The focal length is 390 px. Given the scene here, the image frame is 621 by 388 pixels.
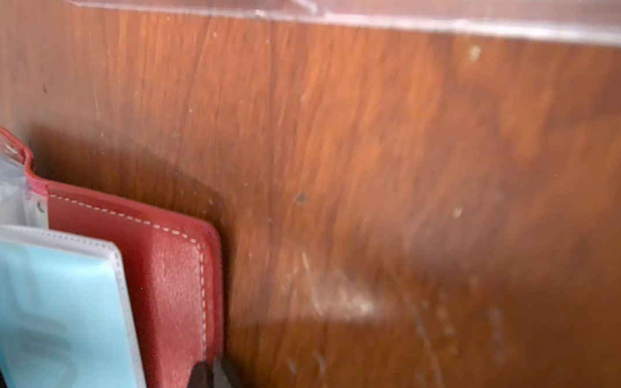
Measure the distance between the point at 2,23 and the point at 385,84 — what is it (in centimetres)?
19.0

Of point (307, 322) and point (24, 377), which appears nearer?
point (307, 322)

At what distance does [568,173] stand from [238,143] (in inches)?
2.10

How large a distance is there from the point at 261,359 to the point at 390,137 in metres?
0.055

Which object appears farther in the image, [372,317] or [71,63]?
[71,63]

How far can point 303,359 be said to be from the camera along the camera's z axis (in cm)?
8.4

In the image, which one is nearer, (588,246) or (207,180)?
(588,246)

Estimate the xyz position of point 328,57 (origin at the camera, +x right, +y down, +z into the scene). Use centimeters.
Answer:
(0.3, -2.2, 6.8)

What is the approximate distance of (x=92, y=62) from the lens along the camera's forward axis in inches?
4.37

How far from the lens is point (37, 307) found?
0.095 metres

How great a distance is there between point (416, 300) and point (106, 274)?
0.218ft

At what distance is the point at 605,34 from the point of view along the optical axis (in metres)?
0.050

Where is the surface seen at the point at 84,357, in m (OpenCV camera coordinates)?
(-0.062, 0.042, 0.099)

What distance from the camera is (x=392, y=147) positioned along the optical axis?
2.58 inches

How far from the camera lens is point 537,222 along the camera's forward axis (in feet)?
0.190

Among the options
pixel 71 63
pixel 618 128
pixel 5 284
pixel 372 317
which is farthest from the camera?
pixel 71 63

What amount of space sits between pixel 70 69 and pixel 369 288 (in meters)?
0.119

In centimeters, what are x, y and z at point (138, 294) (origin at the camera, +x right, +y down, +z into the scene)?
(-4.4, 2.4, 9.4)

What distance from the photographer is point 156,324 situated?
0.095 metres

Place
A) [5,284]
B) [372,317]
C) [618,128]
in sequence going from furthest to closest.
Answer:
[5,284] → [372,317] → [618,128]

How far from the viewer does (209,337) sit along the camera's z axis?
0.091 metres

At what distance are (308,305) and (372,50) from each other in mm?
46

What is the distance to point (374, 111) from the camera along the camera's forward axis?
66mm
